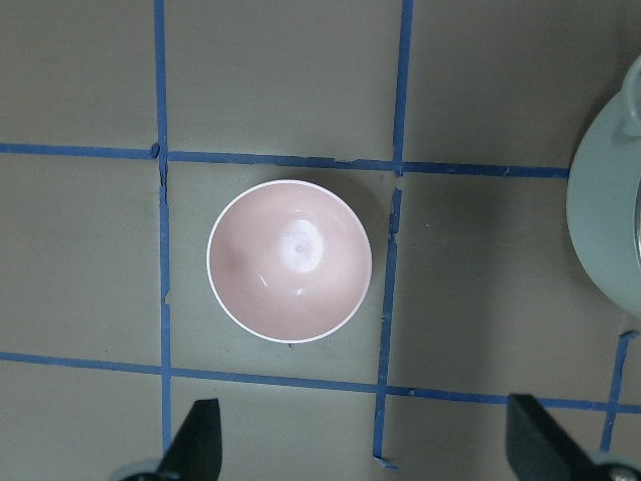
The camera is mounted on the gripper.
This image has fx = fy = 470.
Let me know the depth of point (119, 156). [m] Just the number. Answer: 0.486
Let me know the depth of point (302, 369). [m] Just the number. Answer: 0.511
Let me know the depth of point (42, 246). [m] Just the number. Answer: 0.514
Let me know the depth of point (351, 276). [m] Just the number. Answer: 0.448
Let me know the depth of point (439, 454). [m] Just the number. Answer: 0.514
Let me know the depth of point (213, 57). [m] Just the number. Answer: 0.460
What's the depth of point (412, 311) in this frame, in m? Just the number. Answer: 0.488
